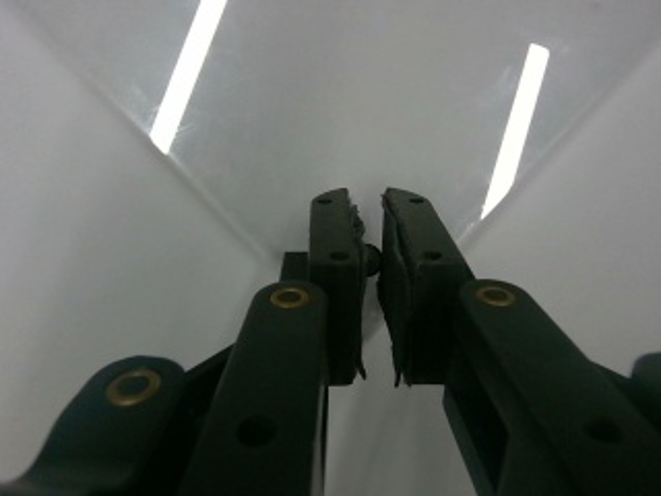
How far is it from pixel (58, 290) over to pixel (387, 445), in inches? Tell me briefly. My estimate is 4.3 inches.
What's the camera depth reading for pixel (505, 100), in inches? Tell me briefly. Estimated at 5.7 inches.
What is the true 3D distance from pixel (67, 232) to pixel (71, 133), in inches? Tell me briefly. ~1.2 inches
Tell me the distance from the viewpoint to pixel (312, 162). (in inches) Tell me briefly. Pixel (312, 162) sits about 5.8 inches away.
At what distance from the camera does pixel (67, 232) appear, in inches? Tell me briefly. Pixel (67, 232) sits about 5.3 inches away.
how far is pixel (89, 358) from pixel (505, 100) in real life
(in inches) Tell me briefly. 6.0 inches or so.
